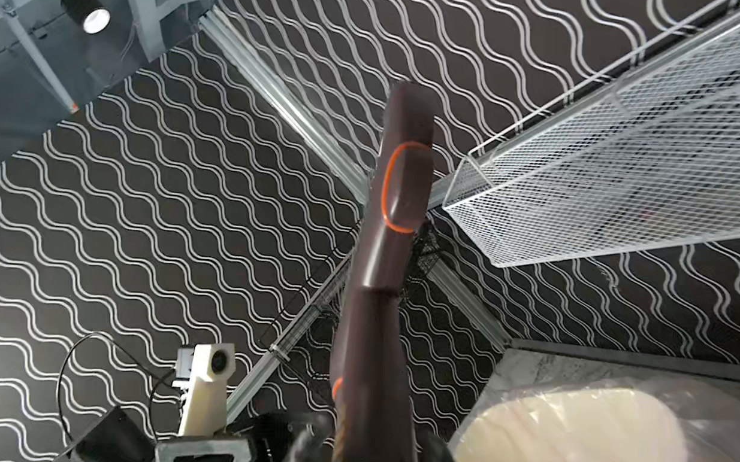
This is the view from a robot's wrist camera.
Can you tell how far the spot at x=543, y=108 is from the camera? A rough figure will do. -> Approximately 49 cm.
Can you tell how far the spot at x=315, y=258 is from the camera? A rough figure will do. -> Approximately 85 cm.
Can you tell how far the spot at x=299, y=18 is from the camera? A rough figure will do. -> Approximately 70 cm.
Can you tell how far the spot at x=243, y=21 is from the camera? A rough figure will do. -> Approximately 83 cm.
